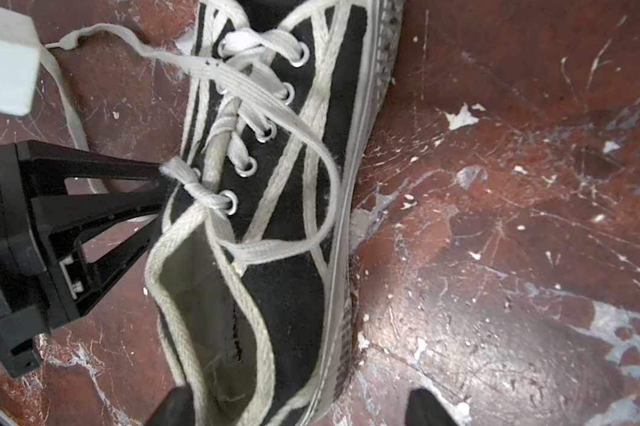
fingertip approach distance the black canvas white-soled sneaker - 10 cm.
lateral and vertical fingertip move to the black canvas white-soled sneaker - 0 cm left, 5 cm up.
